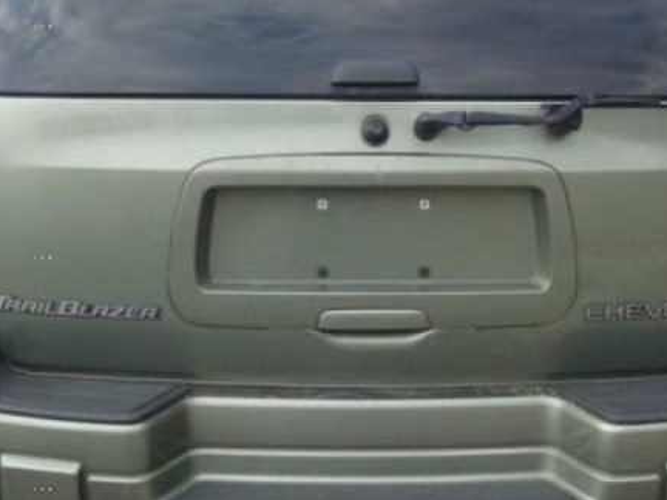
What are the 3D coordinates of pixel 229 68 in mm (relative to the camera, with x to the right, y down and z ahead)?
(-223, -388, 2432)

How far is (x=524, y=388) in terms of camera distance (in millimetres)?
2524

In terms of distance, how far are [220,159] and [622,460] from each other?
105 centimetres

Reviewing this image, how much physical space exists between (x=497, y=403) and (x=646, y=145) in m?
0.64

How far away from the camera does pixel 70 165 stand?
2404mm

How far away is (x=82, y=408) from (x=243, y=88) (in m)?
0.76

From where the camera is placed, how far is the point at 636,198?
2.42 metres

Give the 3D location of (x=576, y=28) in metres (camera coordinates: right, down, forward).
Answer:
(0.53, -0.48, 2.48)

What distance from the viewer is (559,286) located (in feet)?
8.07

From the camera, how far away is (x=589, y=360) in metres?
2.52

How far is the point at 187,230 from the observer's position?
95.2 inches

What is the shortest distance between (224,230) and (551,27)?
838 millimetres

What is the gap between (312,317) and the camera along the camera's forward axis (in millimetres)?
2463

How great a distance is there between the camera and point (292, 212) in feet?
8.00

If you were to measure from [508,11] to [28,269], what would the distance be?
1.19 meters

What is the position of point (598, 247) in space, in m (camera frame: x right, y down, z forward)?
(0.56, -0.01, 2.44)

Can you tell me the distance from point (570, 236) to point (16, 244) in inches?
46.7

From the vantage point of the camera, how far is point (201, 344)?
249 centimetres
